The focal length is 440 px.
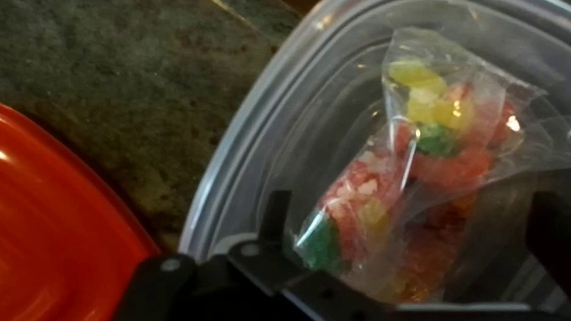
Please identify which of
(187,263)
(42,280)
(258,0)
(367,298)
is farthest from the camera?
(42,280)

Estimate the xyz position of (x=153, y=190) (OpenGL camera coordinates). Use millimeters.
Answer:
(-64, -15, -225)

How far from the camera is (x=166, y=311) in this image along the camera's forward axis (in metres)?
0.095

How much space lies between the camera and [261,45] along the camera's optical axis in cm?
20.6

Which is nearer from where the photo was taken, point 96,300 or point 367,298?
point 367,298

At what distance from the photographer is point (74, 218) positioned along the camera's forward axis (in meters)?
0.215

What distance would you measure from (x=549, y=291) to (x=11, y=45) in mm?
275

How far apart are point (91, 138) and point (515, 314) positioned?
19.7 centimetres

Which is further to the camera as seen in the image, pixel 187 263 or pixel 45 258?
pixel 45 258

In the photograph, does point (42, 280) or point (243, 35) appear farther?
point (42, 280)

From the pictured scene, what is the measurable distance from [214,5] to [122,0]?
0.041 meters

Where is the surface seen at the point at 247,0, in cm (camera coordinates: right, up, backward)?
(-1.7, 7.3, -20.4)

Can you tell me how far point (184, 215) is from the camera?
22.7 centimetres

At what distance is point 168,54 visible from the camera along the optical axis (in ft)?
0.690

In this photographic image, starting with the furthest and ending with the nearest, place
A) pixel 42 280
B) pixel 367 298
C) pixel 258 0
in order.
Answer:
pixel 42 280 → pixel 258 0 → pixel 367 298

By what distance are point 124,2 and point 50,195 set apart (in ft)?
0.307

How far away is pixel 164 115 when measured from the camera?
0.217 m

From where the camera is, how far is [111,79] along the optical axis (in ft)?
0.705

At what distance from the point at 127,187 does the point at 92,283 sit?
50 millimetres

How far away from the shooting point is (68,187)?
0.209 meters

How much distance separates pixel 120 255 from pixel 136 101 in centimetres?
7.3

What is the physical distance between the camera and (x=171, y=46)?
0.687 ft

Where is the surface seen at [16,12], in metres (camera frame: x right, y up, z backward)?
(-0.120, 0.066, -0.211)
